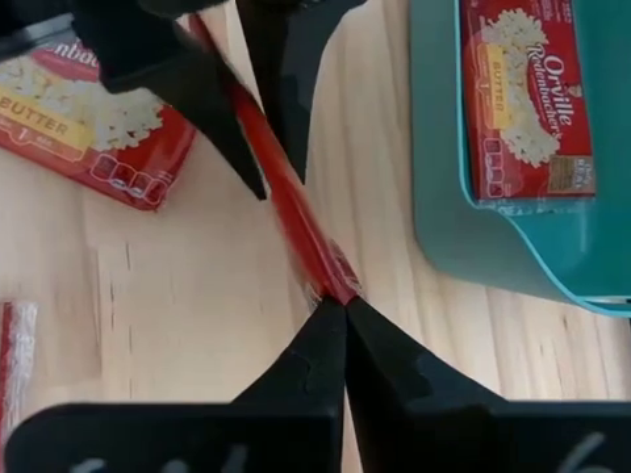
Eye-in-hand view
From the lens, the spot at pixel (618, 118) is about 318 millimetres away.
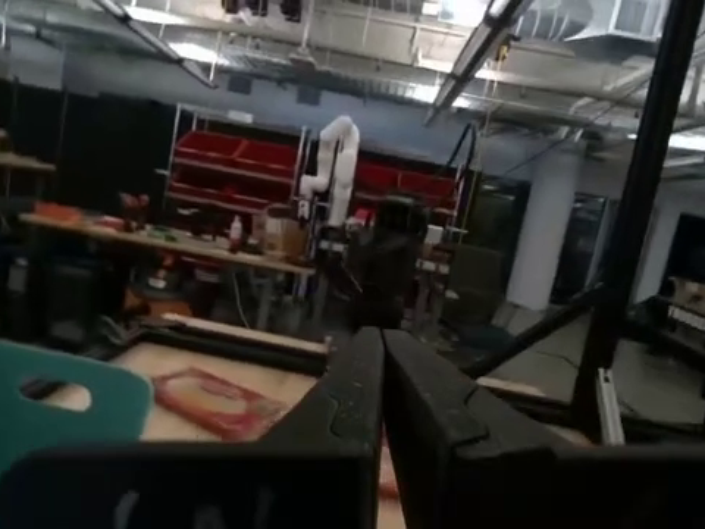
From the lens, the spot at pixel (207, 204) is about 3441 millimetres away.
